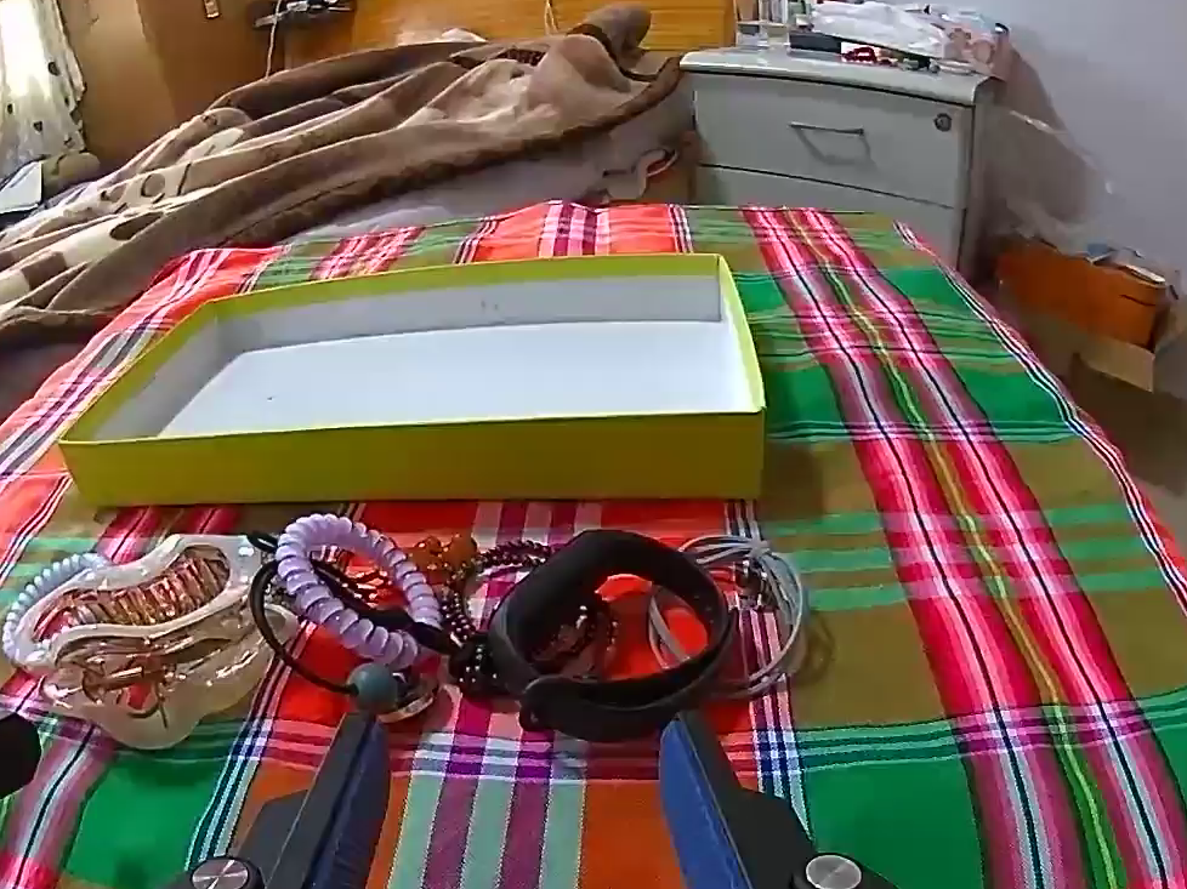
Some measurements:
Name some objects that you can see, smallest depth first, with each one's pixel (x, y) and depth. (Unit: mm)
1. black wristband: [533, 609], 186 mm
2. purple coil hair tie: [313, 600], 189 mm
3. gray cable: [749, 564], 215 mm
4. orange box: [1120, 303], 828 mm
5. gray nightstand: [774, 127], 843 mm

